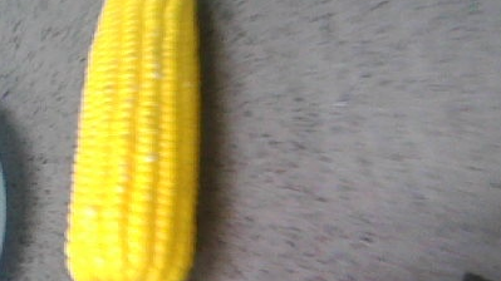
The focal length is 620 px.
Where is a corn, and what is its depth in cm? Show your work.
Location: (137, 131)
Edges: (81, 107), (200, 116)
Apparent size = sqrt((200 - 81)**2 + (116 - 107)**2) = 119 px
Real size ~ 4.8 cm
Depth = focal length * real size / apparent size = 620 * 4.8 / 119 = 25.0 cm
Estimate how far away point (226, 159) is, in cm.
27.8
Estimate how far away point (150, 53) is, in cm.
25.5
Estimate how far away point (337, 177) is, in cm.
26.3
